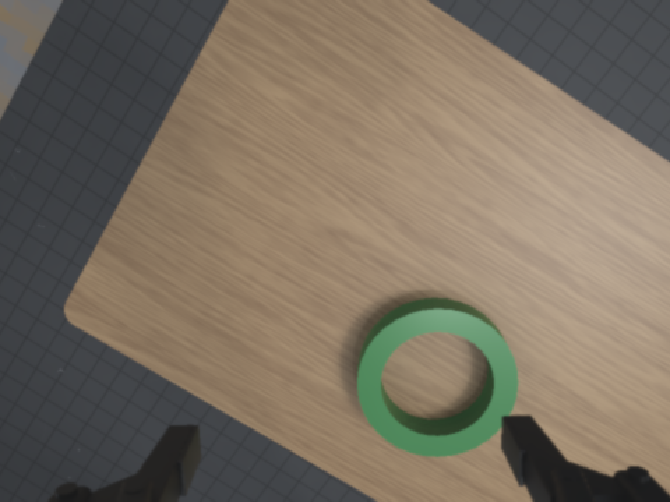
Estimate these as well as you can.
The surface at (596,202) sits 41.2 cm from the camera.
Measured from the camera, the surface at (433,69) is 39.8 cm away.
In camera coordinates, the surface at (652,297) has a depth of 42.4 cm.
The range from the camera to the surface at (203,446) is 47.0 cm.
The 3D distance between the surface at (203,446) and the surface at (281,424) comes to 6.2 cm.
